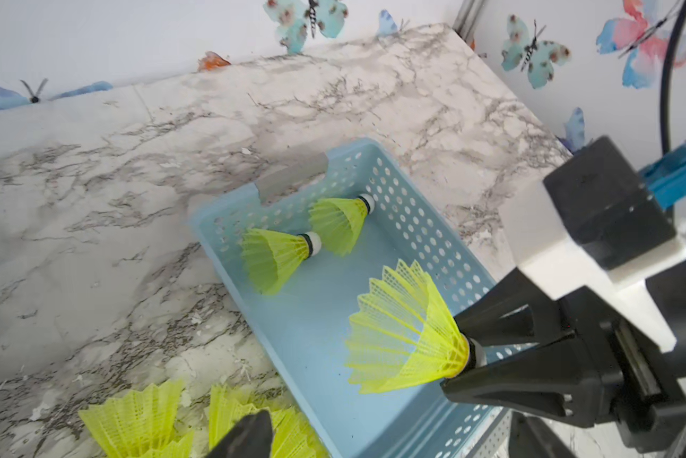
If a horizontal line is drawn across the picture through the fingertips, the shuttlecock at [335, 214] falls above it.
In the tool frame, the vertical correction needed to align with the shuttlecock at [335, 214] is 3.2 inches down.
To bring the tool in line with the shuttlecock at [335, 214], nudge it left.
